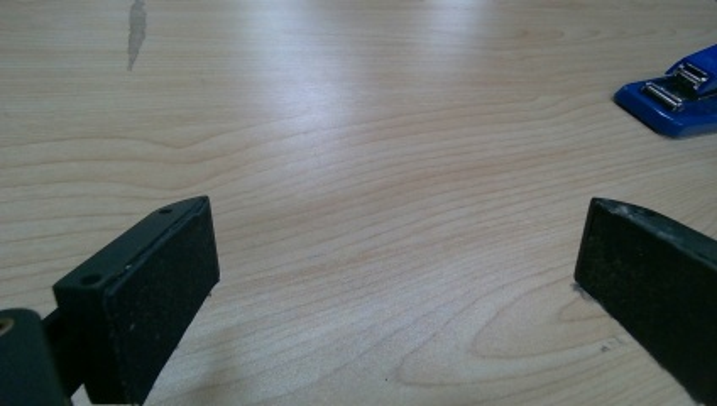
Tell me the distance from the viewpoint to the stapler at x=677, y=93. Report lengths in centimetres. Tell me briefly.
Depth: 23.4cm.
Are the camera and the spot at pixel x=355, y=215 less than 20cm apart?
yes
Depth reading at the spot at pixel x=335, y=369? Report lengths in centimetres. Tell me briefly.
Somewhere near 11.2cm.
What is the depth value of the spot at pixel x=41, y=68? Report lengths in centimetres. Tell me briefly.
Roughly 18.0cm from the viewpoint.
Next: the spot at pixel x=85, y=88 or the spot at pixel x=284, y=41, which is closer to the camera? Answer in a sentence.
Pretty sure it's the spot at pixel x=85, y=88.
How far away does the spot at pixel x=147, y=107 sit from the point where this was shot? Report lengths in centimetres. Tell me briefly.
Depth: 17.5cm.
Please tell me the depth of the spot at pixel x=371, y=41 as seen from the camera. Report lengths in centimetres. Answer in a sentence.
Its depth is about 25.8cm.
